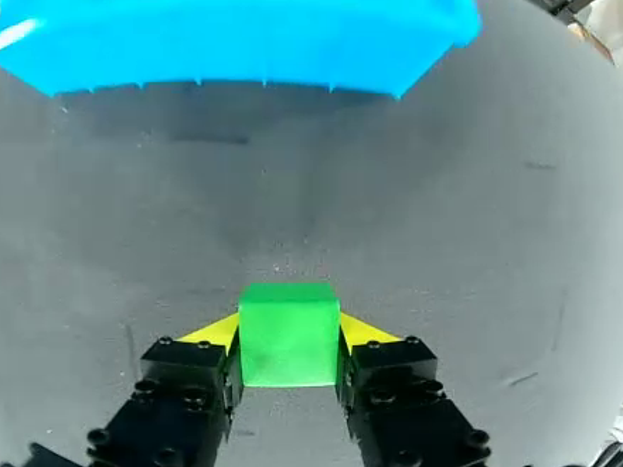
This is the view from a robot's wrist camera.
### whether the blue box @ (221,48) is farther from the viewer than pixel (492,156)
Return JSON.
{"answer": false}

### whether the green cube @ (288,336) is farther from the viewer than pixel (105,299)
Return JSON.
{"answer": false}

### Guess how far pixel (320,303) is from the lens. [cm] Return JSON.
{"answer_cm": 9.9}

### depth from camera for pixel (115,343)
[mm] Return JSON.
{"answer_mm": 129}

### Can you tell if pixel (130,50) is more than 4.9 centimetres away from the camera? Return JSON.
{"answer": true}

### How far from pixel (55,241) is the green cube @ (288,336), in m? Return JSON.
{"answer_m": 0.139}

